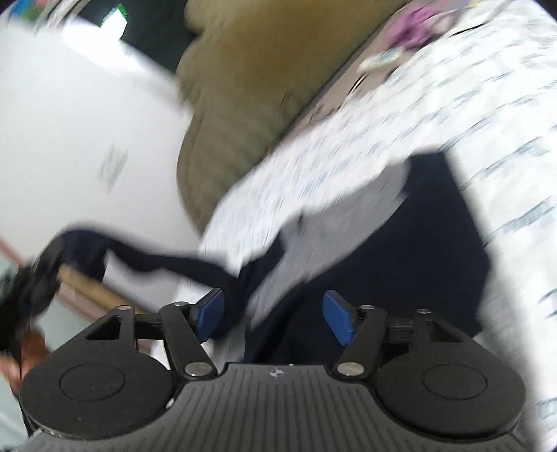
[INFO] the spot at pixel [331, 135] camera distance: 47.2 centimetres
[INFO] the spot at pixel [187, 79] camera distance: 83.8 centimetres
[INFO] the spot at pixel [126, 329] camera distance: 6.8 centimetres
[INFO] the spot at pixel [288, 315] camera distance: 25.2 centimetres
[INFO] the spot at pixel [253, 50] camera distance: 84.9 centimetres
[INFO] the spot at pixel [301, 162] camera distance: 51.9 centimetres
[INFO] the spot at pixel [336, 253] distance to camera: 27.6 centimetres
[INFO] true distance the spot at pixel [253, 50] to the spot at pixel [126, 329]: 109.1 centimetres
